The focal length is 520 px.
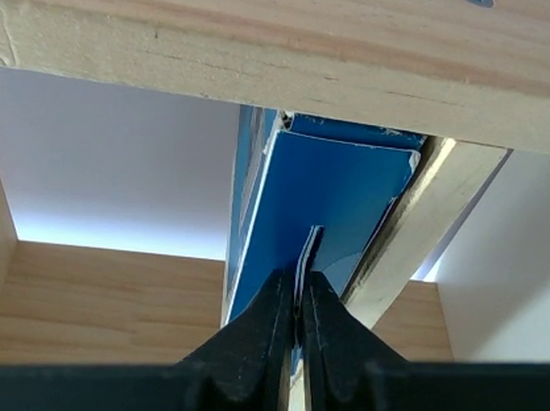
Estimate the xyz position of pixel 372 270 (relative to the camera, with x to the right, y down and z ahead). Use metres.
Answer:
(0.028, 0.018, 0.146)

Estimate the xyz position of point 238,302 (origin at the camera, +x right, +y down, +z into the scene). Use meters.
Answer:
(-0.011, 0.028, 0.153)

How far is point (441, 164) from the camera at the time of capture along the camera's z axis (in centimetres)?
11.4

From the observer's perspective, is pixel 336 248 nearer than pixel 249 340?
No

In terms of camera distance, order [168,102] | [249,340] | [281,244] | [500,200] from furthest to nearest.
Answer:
[500,200]
[168,102]
[281,244]
[249,340]

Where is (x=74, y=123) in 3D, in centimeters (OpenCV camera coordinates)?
(-15.5, -6.4, 40.8)

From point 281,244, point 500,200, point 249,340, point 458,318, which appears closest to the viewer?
point 249,340

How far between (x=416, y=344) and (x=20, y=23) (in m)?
0.475

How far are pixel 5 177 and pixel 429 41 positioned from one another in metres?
0.422

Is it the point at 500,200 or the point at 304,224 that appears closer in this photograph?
the point at 304,224

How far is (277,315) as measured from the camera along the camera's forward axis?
0.106 metres

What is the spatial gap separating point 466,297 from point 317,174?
16.42 inches

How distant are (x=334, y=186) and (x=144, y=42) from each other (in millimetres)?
52

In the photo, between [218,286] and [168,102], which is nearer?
[168,102]

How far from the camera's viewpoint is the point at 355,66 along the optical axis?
0.094 meters

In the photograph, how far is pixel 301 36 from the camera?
93 mm

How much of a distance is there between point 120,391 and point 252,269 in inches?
4.24

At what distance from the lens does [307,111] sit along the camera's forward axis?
0.101 metres

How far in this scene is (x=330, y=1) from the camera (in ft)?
0.336

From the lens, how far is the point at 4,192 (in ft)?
1.414

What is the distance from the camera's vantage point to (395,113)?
101 mm

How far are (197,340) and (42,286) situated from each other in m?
0.141

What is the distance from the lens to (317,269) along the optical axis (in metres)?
0.141
